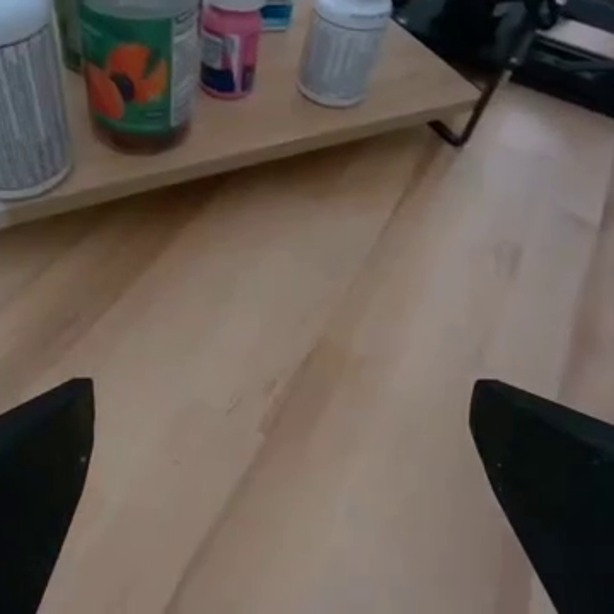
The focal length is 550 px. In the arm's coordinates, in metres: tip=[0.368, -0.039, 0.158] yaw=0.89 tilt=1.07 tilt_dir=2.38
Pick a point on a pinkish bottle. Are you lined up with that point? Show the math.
Pinkish bottle: pixel (222, 31)
Spot straight below the gripper: (209, 604)
Error right in the image ≈ -0.017 m, after correcting for the viewing angle (in raw pixels, the point is right of the landing spot)
Error up in the image ≈ 0.293 m
Image right, in the arm's axes = (cos(yaw), sin(yaw)) = (cos(0.89), sin(0.89)) = (0.629, 0.777)
Image up, in the arm's axes = (-sin(yaw), cos(yaw)) = (-0.777, 0.629)
Move = error right * image right + error up * image up = -0.017 * (0.629, 0.777) + 0.293 * (-0.777, 0.629) = (-0.238, 0.171) m
Goal = tip + move = (0.368, -0.039) + (-0.238, 0.171) = (0.130, 0.132) m
Length of the move = sqrt((-0.238)^2 + 0.171^2) = 0.293 m
Lined up (within 0.02 m)? 0.293 >= 0.02, so no
